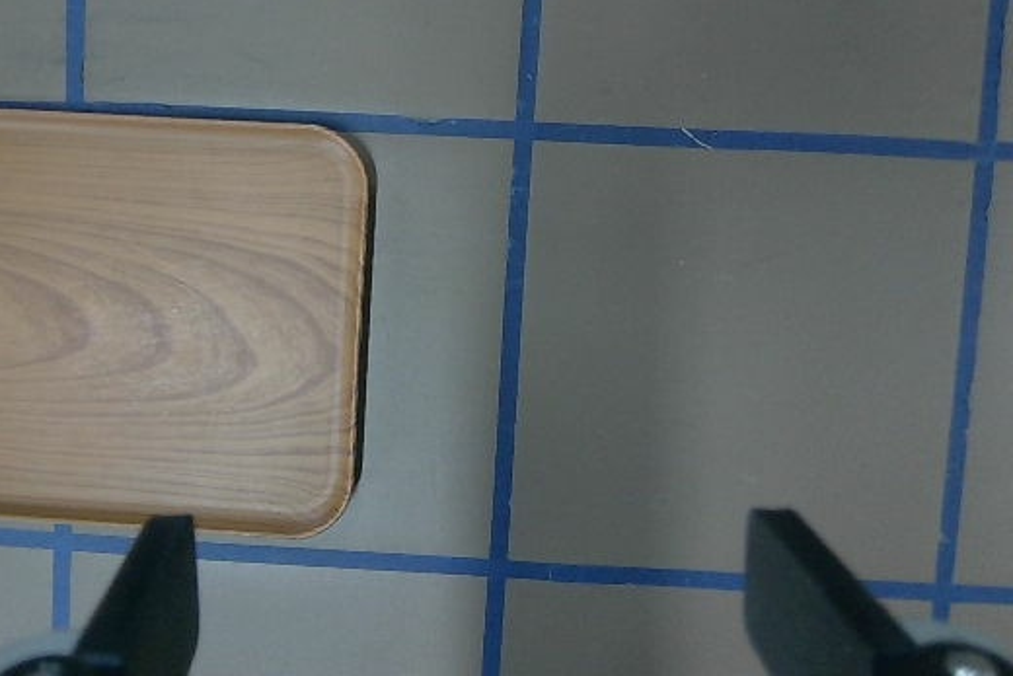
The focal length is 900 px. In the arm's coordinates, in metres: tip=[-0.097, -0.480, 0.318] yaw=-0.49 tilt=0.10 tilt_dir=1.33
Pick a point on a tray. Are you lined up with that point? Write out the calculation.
Tray: pixel (78, 318)
Where the gripper would land: (438, 307)
Offset right in the image ≈ -0.199 m
Offset up in the image ≈ -0.004 m
Image right, in the arm's axes = (cos(yaw), sin(yaw)) = (cos(-0.49), sin(-0.49)) = (0.882, -0.471)
Image up, in the arm's axes = (-sin(yaw), cos(yaw)) = (0.471, 0.882)
Move = offset right * image right + offset up * image up = -0.199 * (0.882, -0.471) + (-0.004) * (0.471, 0.882) = (-0.177, 0.090) m
New position = tip + move = (-0.097, -0.480) + (-0.177, 0.090) = (-0.274, -0.390) m
Length of the move = sqrt((-0.177)^2 + 0.090^2) = 0.199 m
Lined up (within 0.02 m)? 0.199 >= 0.02, so no
